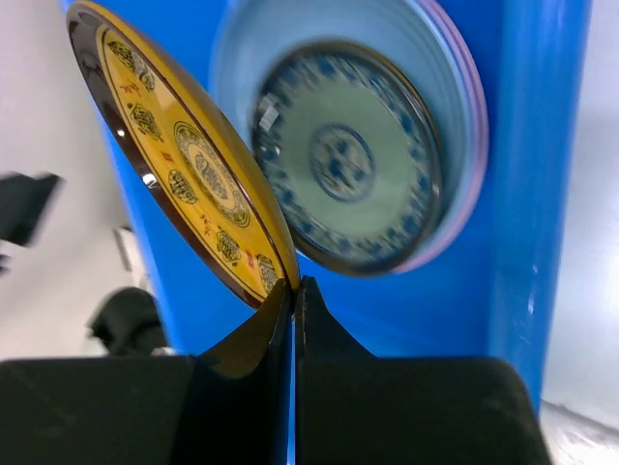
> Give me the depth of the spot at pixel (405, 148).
22.0 centimetres
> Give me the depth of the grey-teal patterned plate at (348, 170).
25.7 centimetres
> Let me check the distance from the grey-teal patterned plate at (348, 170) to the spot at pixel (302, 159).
3.9 centimetres
